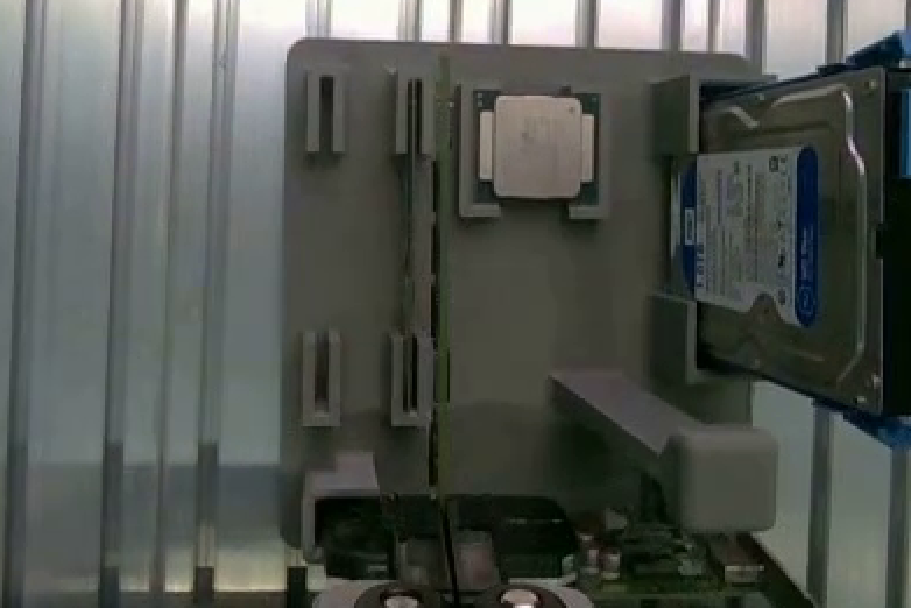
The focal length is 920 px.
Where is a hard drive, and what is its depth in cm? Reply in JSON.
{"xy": [814, 192], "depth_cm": 29.2}
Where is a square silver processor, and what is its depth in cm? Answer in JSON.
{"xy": [534, 138], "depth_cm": 38.7}
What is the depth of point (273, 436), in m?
0.39
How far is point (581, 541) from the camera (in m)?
0.35
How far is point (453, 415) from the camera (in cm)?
39.4
